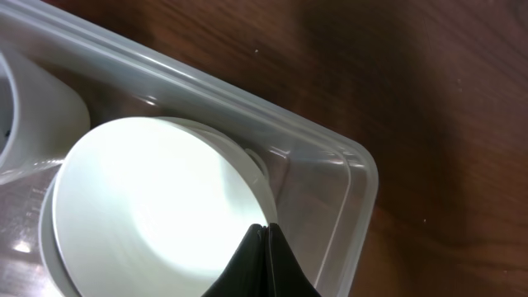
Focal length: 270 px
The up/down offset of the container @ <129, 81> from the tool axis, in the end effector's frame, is 3.6 cm up.
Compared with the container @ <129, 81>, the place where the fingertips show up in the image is lower.
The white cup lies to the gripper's left.
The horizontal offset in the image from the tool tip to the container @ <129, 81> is 9.4 cm left.
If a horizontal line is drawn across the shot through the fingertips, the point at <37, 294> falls below it.
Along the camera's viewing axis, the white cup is 11.9 cm out.
